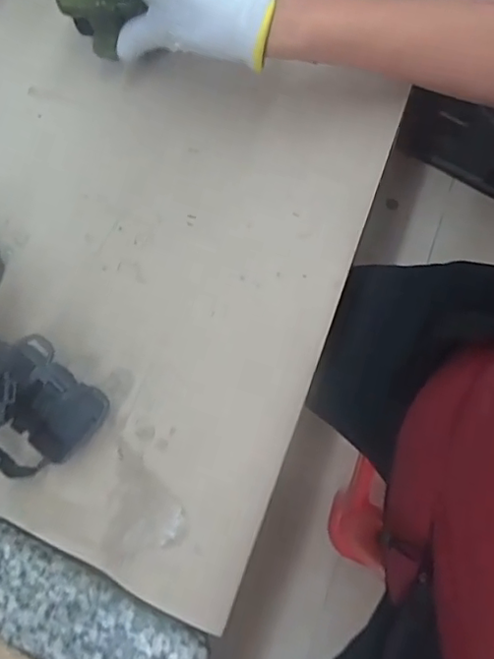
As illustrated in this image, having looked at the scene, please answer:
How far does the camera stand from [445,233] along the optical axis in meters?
1.097

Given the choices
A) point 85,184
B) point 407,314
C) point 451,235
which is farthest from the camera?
point 451,235

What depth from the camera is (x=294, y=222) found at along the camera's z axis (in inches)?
15.00

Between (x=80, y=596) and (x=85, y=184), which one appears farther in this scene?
(x=85, y=184)

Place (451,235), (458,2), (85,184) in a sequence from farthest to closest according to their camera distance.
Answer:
(451,235) > (85,184) > (458,2)

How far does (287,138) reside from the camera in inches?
15.45

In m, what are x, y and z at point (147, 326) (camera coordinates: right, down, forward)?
(-0.067, -0.006, 0.387)

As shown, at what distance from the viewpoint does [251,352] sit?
37.9 centimetres

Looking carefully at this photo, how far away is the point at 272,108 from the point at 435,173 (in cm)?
77.7

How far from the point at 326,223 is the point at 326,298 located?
2.01 inches

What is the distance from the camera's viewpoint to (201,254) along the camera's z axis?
386 mm

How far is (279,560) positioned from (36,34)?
92.4 cm

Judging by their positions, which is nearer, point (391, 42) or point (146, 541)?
point (391, 42)

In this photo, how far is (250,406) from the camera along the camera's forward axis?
1.235ft

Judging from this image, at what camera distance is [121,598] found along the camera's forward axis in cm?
36.4

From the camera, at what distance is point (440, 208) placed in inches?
42.75

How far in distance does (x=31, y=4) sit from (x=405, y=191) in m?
0.823

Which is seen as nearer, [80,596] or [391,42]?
[391,42]

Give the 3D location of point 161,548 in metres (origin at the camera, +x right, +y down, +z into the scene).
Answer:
(-0.049, 0.118, 0.363)

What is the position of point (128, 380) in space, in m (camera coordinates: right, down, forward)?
(-0.077, 0.028, 0.383)

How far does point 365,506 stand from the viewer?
0.887 m

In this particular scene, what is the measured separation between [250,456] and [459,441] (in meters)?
0.124

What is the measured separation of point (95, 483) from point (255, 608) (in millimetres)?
771
